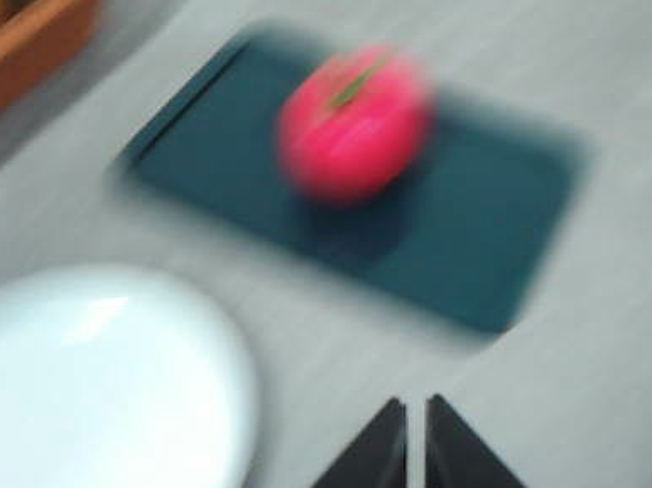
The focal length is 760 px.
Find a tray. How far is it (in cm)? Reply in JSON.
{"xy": [453, 240], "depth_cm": 45.2}
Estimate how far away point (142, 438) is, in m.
0.374
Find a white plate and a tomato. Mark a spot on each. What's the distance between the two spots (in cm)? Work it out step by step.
White plate: pixel (58, 439), depth: about 37.1 cm
Tomato: pixel (355, 122), depth: about 42.1 cm
Difference in the image plane: about 21.5 cm
Depth difference = 42.1 - 37.1 = 5.0 cm
Total distance = sqrt(difference in the image plane^2 + depth difference^2) = sqrt(21.5^2 + 5.0^2) = 22.1 cm
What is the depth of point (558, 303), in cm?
43.4
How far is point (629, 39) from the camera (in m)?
0.577
